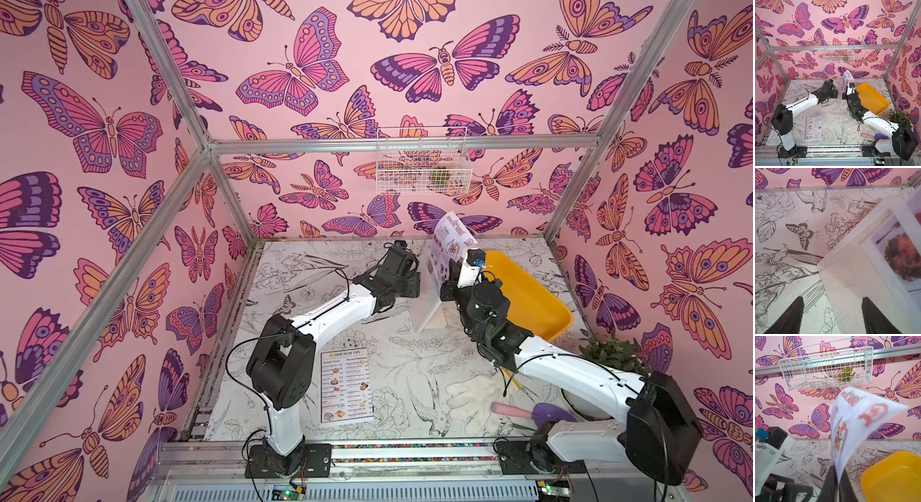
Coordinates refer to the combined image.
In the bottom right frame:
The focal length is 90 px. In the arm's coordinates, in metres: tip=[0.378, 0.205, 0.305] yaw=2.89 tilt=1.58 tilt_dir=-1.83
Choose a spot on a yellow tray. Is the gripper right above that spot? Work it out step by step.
Yellow tray: pixel (907, 479)
Where the gripper would land: (836, 470)
Offset right in the picture ≈ 0.224 m
Offset up in the picture ≈ 0.152 m (measured in the arm's xy plane; from this camera angle, the point appears below the landing spot)
Picture right, in the arm's axes = (cos(yaw), sin(yaw)) = (cos(2.89), sin(2.89)) = (-0.969, 0.249)
Picture up, in the arm's axes = (-sin(yaw), cos(yaw)) = (-0.249, -0.969)
Move = offset right × picture right + offset up × picture up = 0.224 × (-0.969, 0.249) + 0.152 × (-0.249, -0.969) = (-0.255, -0.092) m
New position = tip + move = (0.378, 0.205) + (-0.255, -0.092) = (0.123, 0.113) m
Length of the move = √((-0.255)² + (-0.092)²) = 0.271 m
Lined up (within 0.02 m)? 0.271 ≥ 0.02, so no
